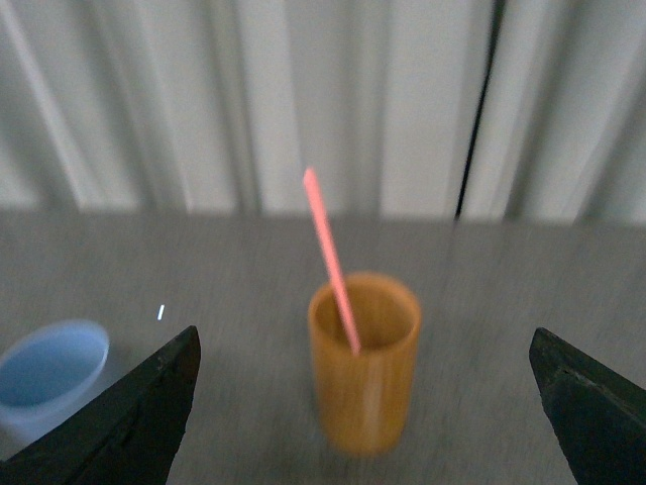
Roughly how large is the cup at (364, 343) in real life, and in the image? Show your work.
Actual size ≈ 15.0 cm
Edge pixels: (364, 273), (364, 455)
Size in the image = 455 − 273 = 182 px
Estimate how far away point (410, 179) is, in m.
0.614
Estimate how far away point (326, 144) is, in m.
0.604
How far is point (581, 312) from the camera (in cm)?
44.3
